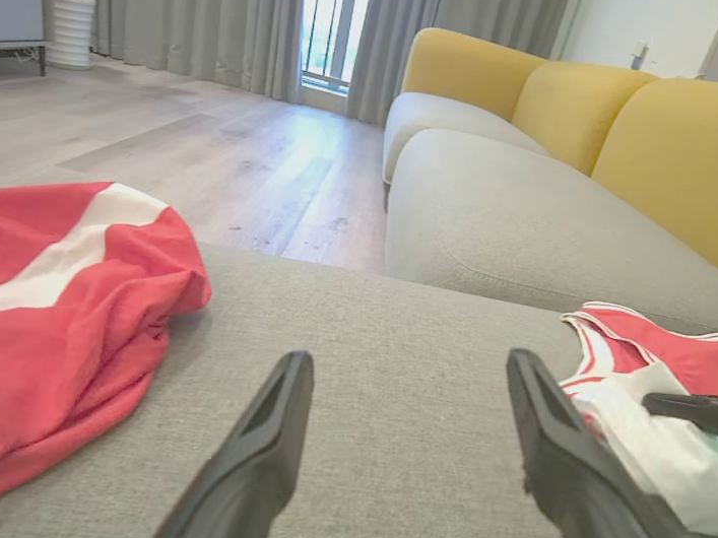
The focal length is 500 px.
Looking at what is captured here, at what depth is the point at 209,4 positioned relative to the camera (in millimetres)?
3459

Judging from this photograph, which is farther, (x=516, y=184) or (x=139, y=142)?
(x=139, y=142)

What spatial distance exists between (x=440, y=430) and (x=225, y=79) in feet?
12.290

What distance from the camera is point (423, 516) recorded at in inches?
7.73

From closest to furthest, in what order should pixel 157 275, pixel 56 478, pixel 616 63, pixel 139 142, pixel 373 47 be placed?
pixel 56 478, pixel 157 275, pixel 139 142, pixel 616 63, pixel 373 47

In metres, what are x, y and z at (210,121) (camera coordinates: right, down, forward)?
(-0.701, -0.700, 2.540)

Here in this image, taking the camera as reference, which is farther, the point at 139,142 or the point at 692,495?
the point at 139,142

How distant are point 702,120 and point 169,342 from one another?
127.0 centimetres

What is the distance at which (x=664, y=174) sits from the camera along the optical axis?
117.7 centimetres

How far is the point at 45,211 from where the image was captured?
31.8 cm

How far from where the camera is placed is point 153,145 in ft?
6.473

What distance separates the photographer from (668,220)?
1.103 meters

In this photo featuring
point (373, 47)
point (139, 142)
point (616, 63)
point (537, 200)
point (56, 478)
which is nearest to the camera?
point (56, 478)

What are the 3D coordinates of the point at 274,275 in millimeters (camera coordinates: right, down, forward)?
(-63, 6, 386)

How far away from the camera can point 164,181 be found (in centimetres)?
163.9

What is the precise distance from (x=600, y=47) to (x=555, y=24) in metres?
0.922

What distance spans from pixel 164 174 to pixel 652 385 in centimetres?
169.9

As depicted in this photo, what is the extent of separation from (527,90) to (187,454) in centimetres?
265.4

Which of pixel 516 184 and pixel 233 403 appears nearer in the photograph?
pixel 233 403

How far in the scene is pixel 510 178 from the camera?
1002 millimetres

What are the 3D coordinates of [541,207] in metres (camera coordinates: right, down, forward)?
(0.309, -0.104, 0.828)

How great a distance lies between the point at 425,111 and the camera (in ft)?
6.357

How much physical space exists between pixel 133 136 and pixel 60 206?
1867 mm
